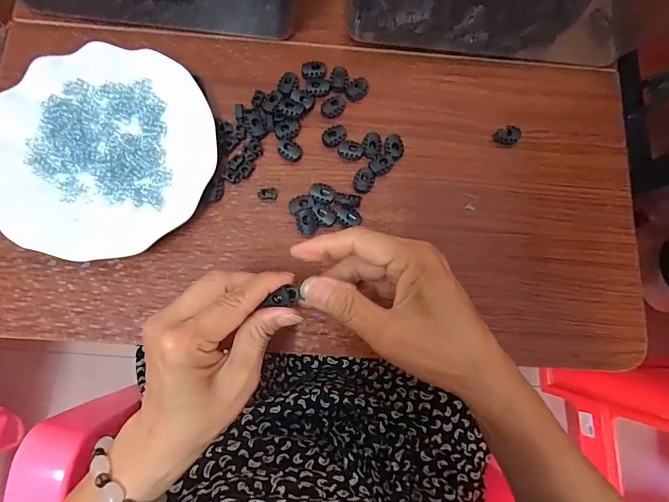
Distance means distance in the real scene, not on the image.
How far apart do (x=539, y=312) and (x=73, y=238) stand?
0.39 metres

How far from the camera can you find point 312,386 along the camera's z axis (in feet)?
1.48

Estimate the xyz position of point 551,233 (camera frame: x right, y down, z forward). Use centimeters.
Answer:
(19.3, -1.6, 37.1)

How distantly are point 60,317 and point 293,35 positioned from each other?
326 millimetres

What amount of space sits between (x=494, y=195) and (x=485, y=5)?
0.16 metres

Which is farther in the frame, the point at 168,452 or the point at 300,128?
the point at 300,128

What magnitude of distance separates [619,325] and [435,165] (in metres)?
0.21

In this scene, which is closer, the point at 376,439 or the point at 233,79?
the point at 233,79

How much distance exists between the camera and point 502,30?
0.37 metres

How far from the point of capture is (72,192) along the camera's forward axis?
0.33 meters

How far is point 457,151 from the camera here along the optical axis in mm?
379

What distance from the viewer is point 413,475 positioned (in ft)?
1.35

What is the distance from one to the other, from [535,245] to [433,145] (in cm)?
12.7

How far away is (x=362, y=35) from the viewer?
385 millimetres

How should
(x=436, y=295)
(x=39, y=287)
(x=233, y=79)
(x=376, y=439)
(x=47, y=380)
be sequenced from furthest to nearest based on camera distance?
(x=47, y=380), (x=376, y=439), (x=233, y=79), (x=39, y=287), (x=436, y=295)

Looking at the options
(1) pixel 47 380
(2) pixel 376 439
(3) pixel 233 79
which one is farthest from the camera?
(1) pixel 47 380

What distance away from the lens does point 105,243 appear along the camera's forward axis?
0.31 m

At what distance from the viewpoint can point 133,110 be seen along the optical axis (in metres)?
0.35

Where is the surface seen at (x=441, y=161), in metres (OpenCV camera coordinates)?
(0.097, -0.082, 0.376)

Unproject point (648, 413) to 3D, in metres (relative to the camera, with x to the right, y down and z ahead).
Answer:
(0.497, 0.258, 0.668)

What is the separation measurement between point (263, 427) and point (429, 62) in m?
0.40

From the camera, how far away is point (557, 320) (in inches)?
13.98

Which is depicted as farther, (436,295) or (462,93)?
(462,93)
